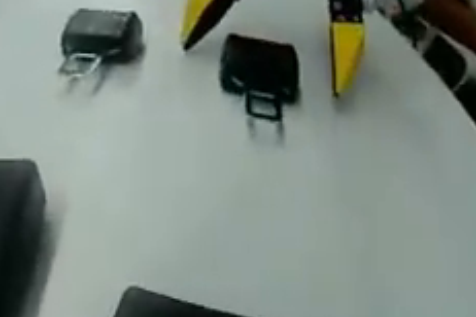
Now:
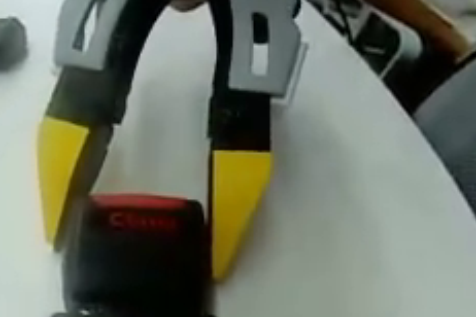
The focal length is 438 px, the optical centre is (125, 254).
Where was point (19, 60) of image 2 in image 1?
[139, 55]
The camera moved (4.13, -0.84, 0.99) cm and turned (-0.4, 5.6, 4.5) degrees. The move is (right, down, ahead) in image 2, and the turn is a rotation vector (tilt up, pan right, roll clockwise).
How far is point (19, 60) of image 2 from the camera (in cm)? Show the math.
Same point in image 1: (139, 55)
Lens distortion: too large to triangulate
Depth ~ 27.2 cm
